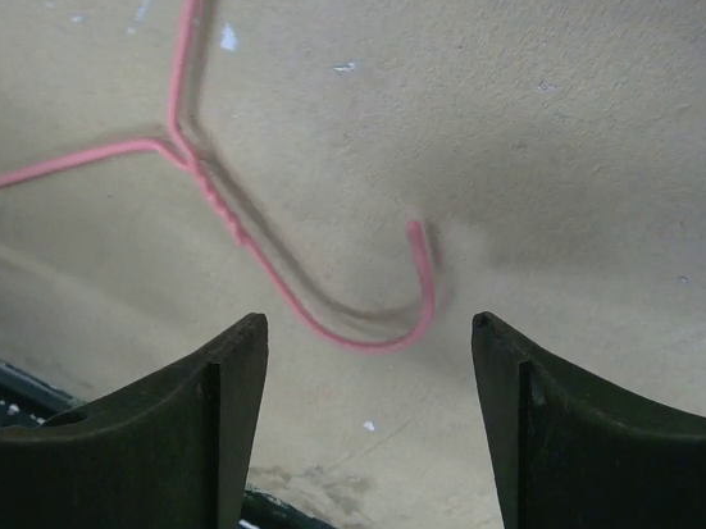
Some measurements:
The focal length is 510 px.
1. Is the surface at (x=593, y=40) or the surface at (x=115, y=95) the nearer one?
surface at (x=593, y=40)
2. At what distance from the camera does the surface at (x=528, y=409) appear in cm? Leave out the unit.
9.5
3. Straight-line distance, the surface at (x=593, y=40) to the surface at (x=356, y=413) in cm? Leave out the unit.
17.0
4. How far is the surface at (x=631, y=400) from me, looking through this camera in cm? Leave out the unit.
8.1
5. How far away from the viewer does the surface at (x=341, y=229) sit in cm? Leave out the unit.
17.5
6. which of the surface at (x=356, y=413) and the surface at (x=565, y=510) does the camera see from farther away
surface at (x=356, y=413)
